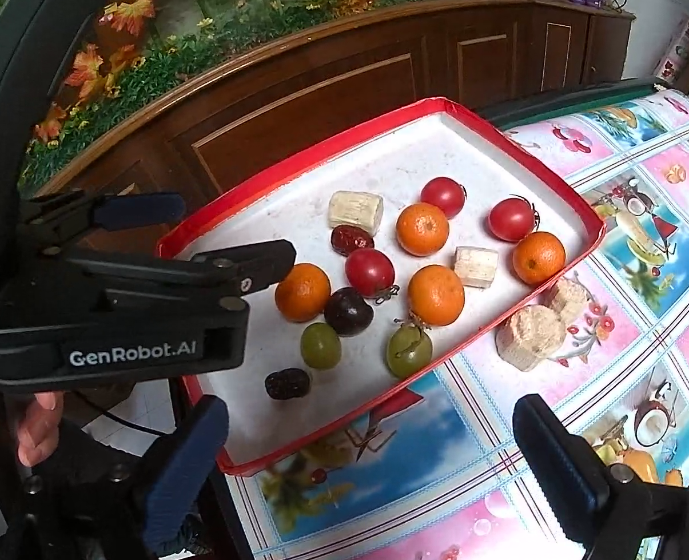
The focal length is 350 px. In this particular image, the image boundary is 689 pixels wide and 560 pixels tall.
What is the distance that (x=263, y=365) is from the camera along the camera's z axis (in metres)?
0.21

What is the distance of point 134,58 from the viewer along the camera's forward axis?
0.61 metres

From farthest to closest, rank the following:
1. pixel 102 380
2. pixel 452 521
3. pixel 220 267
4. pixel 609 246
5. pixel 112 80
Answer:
pixel 112 80, pixel 609 246, pixel 452 521, pixel 220 267, pixel 102 380

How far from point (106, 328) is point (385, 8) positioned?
3.339 ft

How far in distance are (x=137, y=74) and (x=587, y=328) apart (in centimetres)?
94.8

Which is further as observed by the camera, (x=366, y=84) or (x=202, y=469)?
(x=366, y=84)

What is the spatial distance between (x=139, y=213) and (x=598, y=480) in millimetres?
218

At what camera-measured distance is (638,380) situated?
15.7 cm

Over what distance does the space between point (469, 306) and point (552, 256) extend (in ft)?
0.20

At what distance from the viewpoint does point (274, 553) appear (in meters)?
0.14

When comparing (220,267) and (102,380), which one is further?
(220,267)

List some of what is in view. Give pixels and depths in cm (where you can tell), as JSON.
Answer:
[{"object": "dark plum", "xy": [349, 311], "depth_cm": 19.9}, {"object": "red-rimmed white tray", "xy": [235, 467]}]

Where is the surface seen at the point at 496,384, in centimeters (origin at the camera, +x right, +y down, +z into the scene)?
(8.7, 6.0, 18.3)

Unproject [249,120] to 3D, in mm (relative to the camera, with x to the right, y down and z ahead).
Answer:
(-248, -409, 814)

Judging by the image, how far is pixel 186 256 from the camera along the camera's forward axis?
27.1 cm

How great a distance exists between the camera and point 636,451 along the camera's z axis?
134 mm

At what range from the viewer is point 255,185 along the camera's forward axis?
0.27 meters

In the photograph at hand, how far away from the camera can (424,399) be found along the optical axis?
0.615 ft
